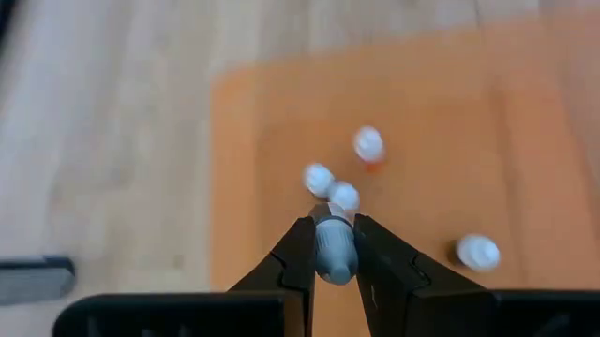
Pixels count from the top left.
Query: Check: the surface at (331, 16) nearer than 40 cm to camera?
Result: yes
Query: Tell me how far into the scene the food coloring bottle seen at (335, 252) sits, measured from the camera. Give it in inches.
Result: about 3.6 in
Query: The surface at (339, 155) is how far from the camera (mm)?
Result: about 232 mm
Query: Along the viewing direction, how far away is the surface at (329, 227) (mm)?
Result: about 98 mm
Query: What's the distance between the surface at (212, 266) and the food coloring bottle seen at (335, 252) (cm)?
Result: about 16.2 cm
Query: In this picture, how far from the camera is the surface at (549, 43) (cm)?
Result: about 22.8 cm
